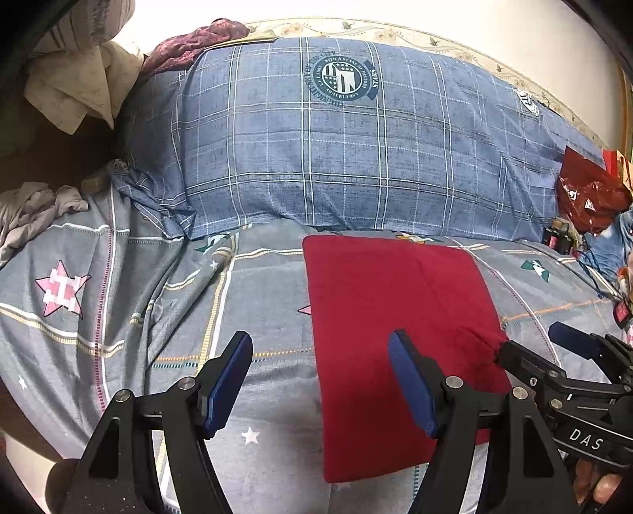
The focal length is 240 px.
<question>which one closer to camera, the red garment @ <395, 316> or the blue plaid pillow @ <336, 158>?</question>
<answer>the red garment</answer>
<question>The spot at <315, 154> — depth? Give it in cm.</question>
<answer>43.6 cm</answer>
<question>Between the spot at <259, 405> and the spot at <429, 128>, which is further from where the shot was taken?</question>
<answer>the spot at <429, 128></answer>
<question>Note to self: check how much farther the spot at <135, 165> is from the camera than the spot at <317, 316>. Give it in cm.</question>
<answer>18.0 cm</answer>
<question>What depth does the camera see the spot at <352, 232> at? Give it in cm.</question>
<answer>49.4 cm</answer>
<question>Give me the range from the camera to the spot at <307, 65>. Give it in cm.</question>
<answer>38.2 cm</answer>
<question>How much distance lies between the red garment @ <395, 316> and the blue plaid pillow @ <336, 158>, point to point? Give it in cm.</question>
<answer>34.8 cm</answer>
